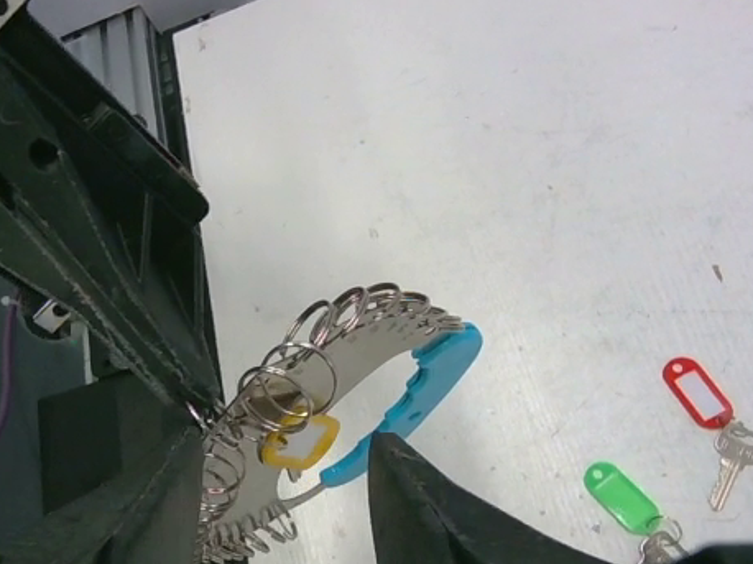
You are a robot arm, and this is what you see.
If a cursor that belongs on the red-tagged key at <707, 406> sat on the short blue segment instead, which way would it be off, left or right? -> left
If the lens is focused on the red-tagged key at <707, 406>, should I tell the photographer to turn the focus nearer or farther to sharpen the short blue segment? -> nearer
Along the image's horizontal, which way should someone push the short blue segment to move it toward the red-tagged key at <707, 406>, right or left? -> right
Is the claim 'the red-tagged key at <707, 406> is nearer the camera than the short blue segment' true? -> no
